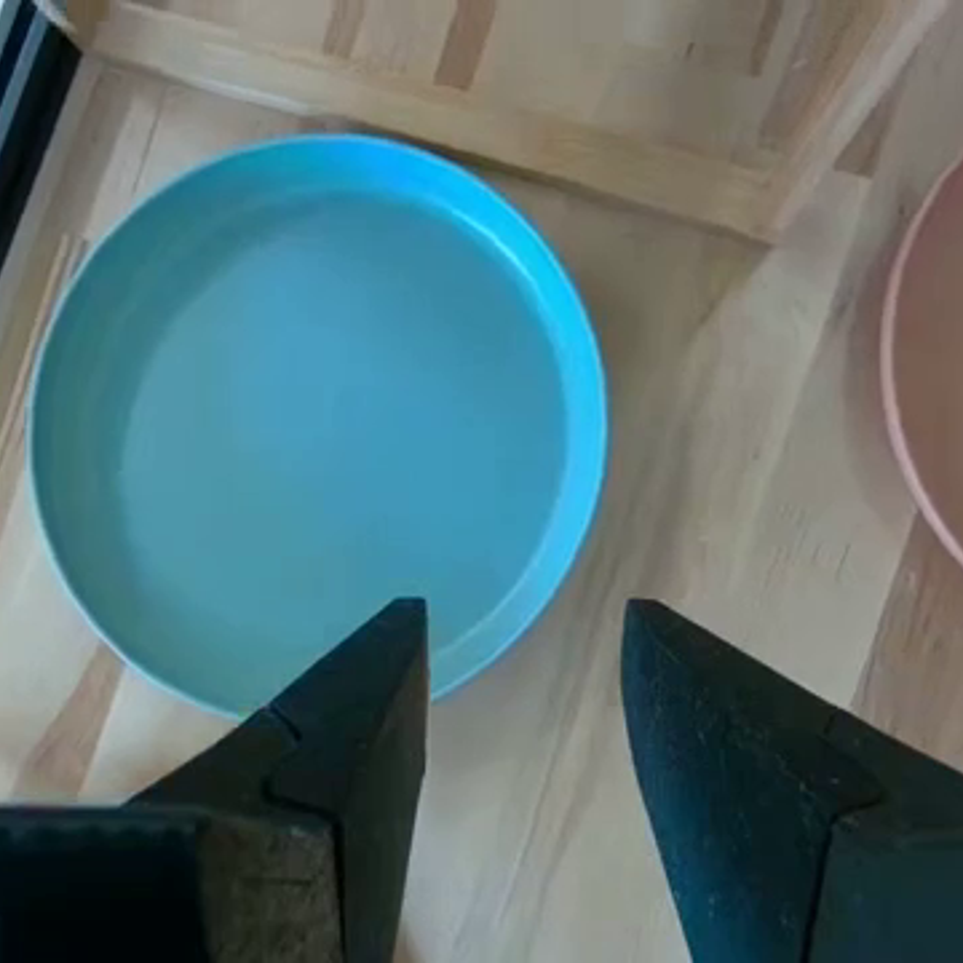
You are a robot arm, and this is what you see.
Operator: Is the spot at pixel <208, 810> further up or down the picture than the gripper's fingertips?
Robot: Down
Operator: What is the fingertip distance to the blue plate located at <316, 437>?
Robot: Around 192 mm
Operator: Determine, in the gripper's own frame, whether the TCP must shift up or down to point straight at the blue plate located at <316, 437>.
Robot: Down
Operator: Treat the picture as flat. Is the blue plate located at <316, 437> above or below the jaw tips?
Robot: Above
